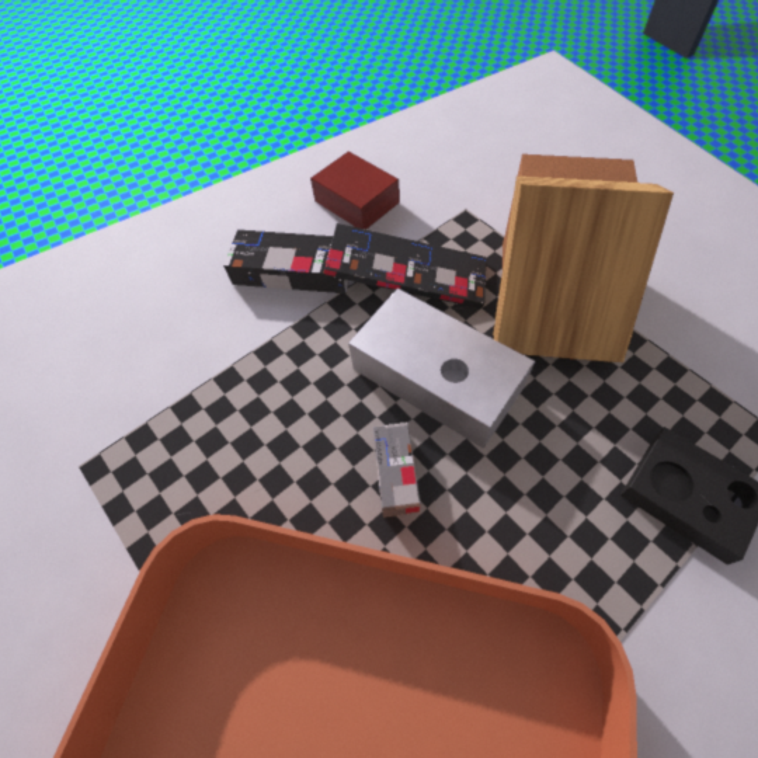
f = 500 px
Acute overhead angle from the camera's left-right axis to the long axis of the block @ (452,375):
36 degrees
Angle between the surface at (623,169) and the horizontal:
0 degrees
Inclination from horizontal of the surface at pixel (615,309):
60 degrees
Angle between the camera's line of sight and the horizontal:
60 degrees
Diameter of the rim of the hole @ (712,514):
0.5 in
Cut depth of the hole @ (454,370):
0.6 in
